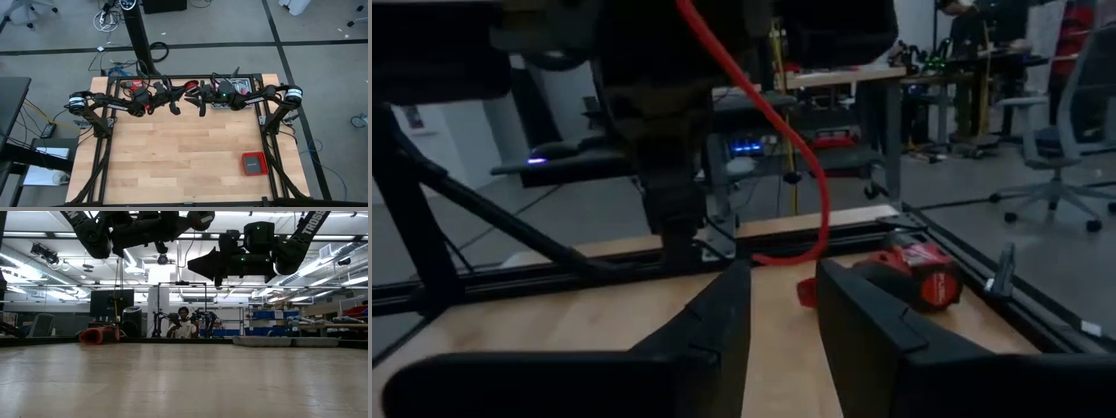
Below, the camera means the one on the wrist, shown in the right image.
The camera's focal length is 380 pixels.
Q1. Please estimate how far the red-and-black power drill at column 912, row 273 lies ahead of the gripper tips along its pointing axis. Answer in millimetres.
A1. ~262 millimetres

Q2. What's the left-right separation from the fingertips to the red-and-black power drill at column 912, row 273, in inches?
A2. 6.6 inches to the right

